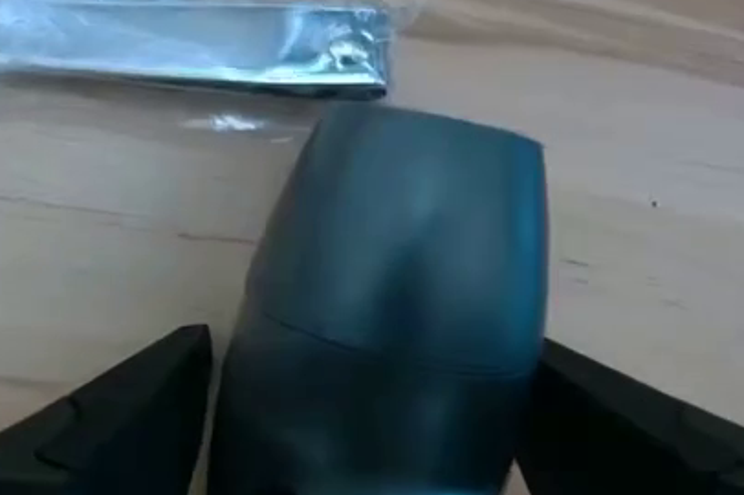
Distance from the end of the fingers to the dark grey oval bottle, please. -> 0.034 metres
